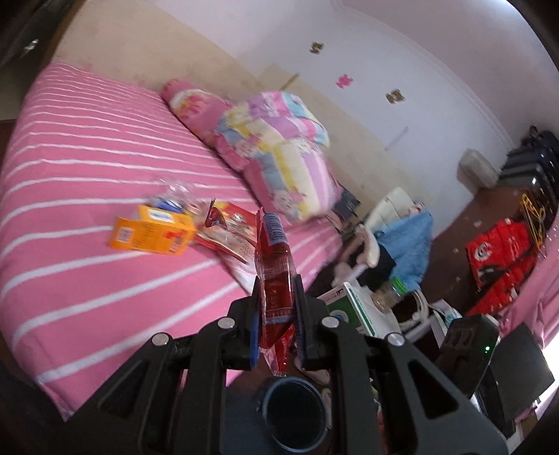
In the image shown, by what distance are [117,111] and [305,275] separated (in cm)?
94.4

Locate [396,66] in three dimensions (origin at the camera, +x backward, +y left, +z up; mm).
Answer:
(-1409, -1154, 1563)

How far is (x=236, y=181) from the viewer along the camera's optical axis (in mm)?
860

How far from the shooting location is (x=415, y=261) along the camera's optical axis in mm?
1206

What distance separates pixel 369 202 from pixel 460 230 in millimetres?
855

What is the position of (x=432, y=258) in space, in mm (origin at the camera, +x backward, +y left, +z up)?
(-1348, -1196, -244)

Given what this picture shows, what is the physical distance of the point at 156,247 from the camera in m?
0.332

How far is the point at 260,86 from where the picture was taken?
1.991m

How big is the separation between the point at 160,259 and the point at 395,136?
77.17 inches

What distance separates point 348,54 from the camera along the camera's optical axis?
5.160 feet

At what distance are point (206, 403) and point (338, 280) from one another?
0.995 metres

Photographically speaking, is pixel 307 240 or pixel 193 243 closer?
pixel 193 243

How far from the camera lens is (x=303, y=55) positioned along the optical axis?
1.750 meters

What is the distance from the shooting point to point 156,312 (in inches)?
10.32

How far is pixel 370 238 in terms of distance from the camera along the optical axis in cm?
93.6

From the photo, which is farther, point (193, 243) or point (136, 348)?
point (193, 243)

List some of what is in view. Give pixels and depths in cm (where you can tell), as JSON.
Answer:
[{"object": "red snack wrapper", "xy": [274, 266], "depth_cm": 10.5}, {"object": "pink striped bed", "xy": [87, 168]}, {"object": "dark blue bin", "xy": [295, 413]}, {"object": "orange box", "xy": [154, 235], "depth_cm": 31.3}]

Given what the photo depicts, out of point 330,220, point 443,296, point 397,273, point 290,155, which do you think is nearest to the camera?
point 290,155
